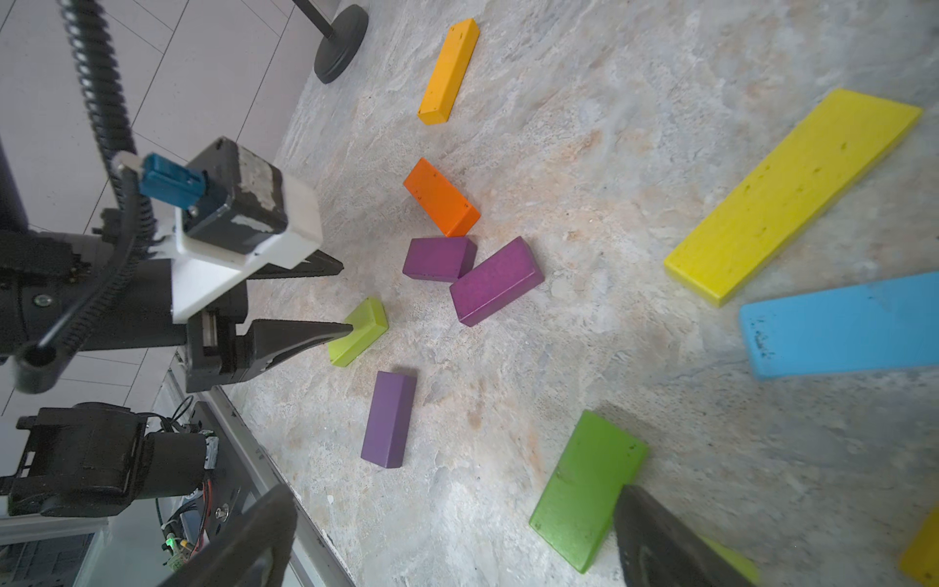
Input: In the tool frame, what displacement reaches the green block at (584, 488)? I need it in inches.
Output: 2.4 right; 2.0 down; 1.6 forward
